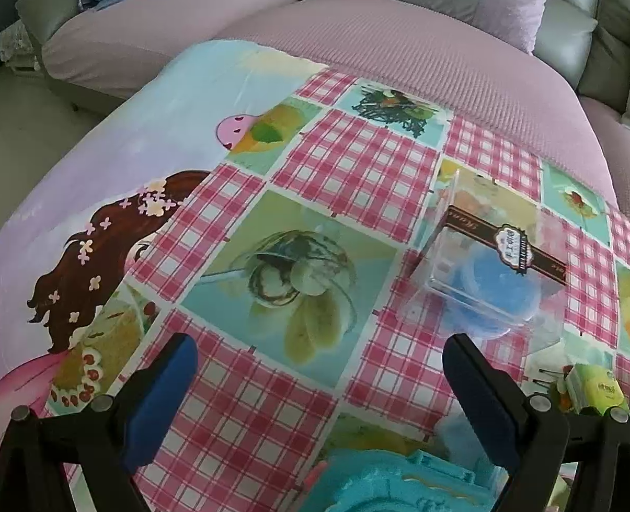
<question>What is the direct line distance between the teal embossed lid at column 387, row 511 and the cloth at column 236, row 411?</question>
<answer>116 millimetres</answer>
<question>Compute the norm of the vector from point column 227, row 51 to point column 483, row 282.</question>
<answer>418 millimetres</answer>
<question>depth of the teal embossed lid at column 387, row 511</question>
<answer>80 millimetres</answer>
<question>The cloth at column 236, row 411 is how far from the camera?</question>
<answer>172 millimetres</answer>
